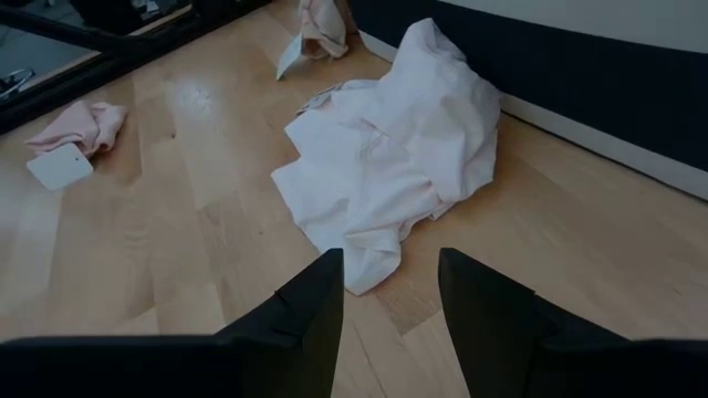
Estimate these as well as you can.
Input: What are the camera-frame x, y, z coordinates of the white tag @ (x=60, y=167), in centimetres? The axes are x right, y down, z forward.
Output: (-30.5, -3.5, 36.5)
